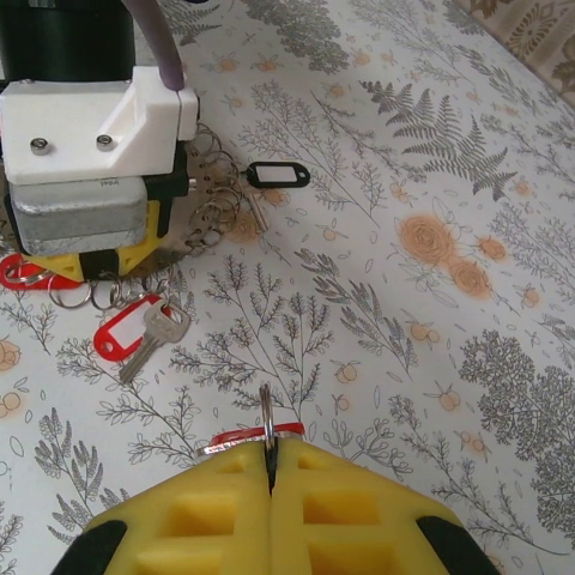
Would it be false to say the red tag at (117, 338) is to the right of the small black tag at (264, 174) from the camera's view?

yes

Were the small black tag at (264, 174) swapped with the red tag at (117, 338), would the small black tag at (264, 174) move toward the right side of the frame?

no

